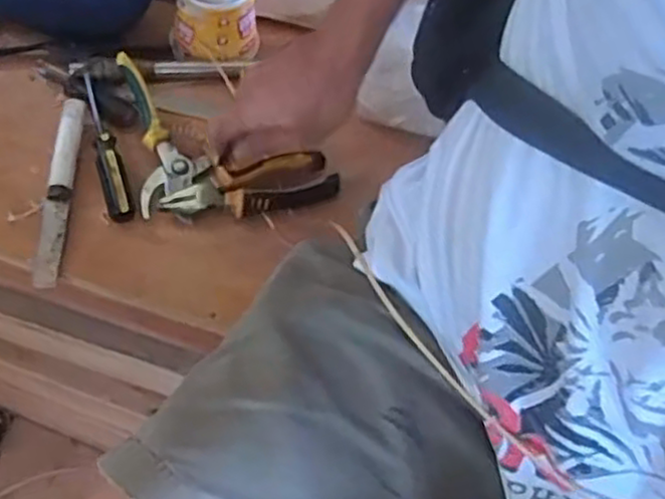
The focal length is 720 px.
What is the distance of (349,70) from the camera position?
1.746ft

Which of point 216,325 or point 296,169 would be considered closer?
point 216,325

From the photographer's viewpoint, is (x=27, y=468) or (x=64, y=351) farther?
(x=27, y=468)

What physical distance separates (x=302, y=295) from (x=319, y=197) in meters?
0.203

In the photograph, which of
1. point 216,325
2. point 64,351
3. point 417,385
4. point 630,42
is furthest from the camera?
point 64,351

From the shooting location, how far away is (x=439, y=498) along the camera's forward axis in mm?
434

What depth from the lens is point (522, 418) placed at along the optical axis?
39.2 centimetres

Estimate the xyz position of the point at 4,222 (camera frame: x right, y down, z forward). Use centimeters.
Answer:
(-28.5, -2.2, 59.6)

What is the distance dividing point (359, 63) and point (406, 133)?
0.169 meters

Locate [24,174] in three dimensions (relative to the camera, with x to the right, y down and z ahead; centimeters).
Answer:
(-28.1, -6.7, 62.4)

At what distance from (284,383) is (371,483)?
68 mm

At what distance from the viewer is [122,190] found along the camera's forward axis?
60.9 centimetres

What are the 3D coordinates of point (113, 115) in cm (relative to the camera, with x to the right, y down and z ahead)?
(-21.2, -12.8, 66.6)

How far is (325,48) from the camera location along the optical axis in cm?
52.1

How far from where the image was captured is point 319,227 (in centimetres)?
63.5

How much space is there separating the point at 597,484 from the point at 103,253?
0.396m

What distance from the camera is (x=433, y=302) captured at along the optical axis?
0.437 metres

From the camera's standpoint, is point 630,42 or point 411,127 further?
point 411,127

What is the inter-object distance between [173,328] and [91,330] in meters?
0.083

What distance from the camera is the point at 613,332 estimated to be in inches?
12.69

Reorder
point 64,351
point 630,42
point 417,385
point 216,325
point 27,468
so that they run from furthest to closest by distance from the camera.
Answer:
point 27,468
point 64,351
point 216,325
point 417,385
point 630,42

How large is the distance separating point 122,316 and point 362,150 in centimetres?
26.5

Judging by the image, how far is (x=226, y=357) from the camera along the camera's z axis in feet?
1.440
